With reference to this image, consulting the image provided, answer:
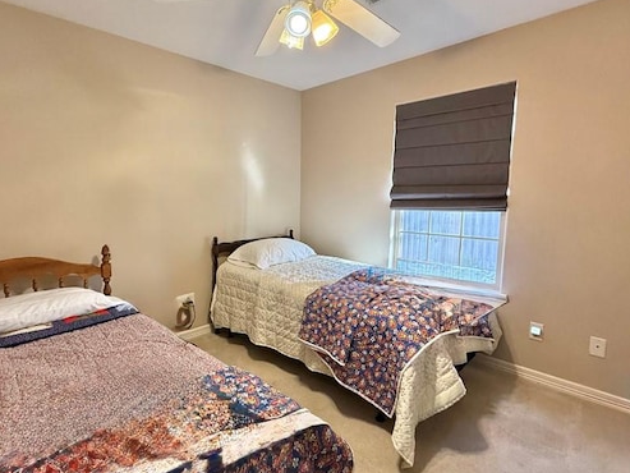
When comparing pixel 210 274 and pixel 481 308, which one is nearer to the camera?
pixel 481 308

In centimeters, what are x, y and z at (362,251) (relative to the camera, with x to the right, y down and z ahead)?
(46, 15, 355)

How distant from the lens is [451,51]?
2830 millimetres

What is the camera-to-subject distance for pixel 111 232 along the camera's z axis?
254 centimetres

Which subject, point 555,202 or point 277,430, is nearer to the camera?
point 277,430

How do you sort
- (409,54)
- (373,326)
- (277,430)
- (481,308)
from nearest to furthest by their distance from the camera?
(277,430)
(373,326)
(481,308)
(409,54)

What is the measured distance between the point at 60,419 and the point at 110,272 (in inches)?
63.1

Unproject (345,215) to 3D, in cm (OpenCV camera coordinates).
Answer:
(30, -22, 365)

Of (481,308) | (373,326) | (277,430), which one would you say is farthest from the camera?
(481,308)

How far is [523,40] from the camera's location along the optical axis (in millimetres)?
2525

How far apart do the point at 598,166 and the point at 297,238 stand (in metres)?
2.69

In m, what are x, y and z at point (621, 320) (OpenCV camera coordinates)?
(1.90, 0.52, 2.32)

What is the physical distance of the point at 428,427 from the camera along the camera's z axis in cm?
210

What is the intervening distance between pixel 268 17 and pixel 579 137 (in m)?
2.16

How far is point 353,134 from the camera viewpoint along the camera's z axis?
352 cm

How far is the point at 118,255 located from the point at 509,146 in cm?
304

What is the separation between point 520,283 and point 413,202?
101 centimetres

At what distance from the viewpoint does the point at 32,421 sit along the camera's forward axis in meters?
1.05

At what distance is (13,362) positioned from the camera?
142 cm

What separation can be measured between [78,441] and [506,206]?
2.81 metres

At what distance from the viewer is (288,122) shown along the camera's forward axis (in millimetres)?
3790

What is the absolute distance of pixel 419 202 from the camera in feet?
10.1

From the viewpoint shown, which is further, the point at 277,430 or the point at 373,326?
the point at 373,326
